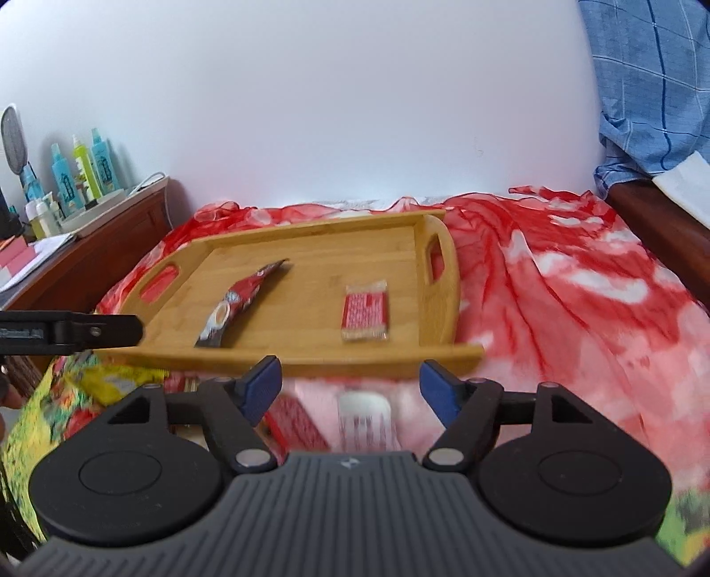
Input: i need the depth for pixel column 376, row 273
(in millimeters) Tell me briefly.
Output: Depth: 341 millimeters.
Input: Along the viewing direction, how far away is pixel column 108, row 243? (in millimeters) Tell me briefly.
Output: It's roughly 522 millimeters from the lens.
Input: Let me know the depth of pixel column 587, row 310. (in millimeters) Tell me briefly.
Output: 246 millimeters, roughly.
